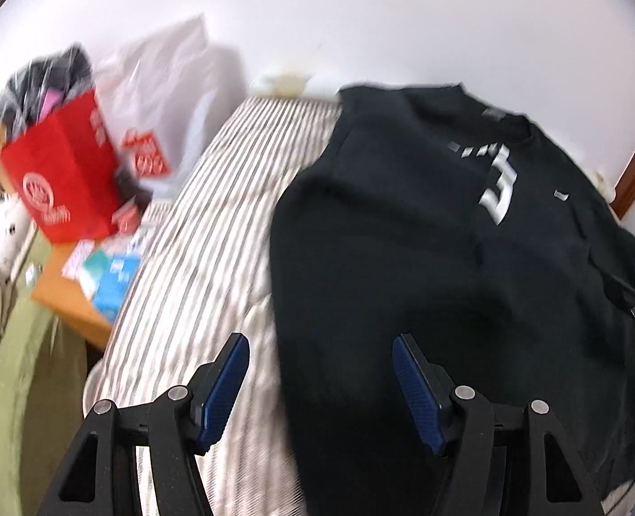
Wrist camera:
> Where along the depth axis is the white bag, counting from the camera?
Roughly 30.8 cm.
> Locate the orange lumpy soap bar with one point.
I can't answer that: there isn't an orange lumpy soap bar in the photo.
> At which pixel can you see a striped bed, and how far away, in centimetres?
column 199, row 233, 21.7 cm
